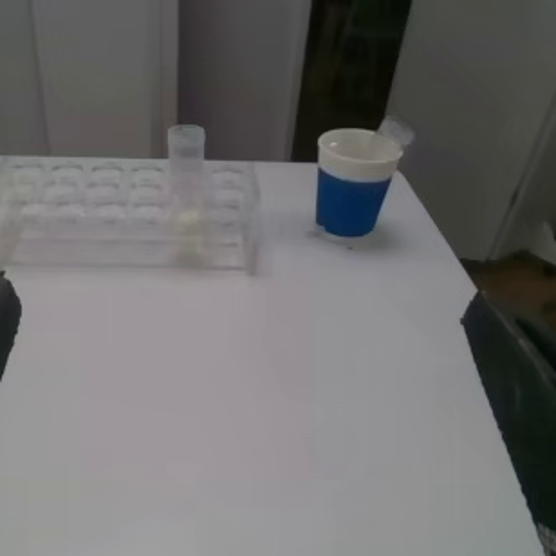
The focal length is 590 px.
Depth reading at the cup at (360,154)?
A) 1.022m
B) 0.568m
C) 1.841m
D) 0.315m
B) 0.568m
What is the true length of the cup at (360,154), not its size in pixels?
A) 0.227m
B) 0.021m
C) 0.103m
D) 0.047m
C) 0.103m
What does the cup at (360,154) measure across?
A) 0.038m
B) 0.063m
B) 0.063m
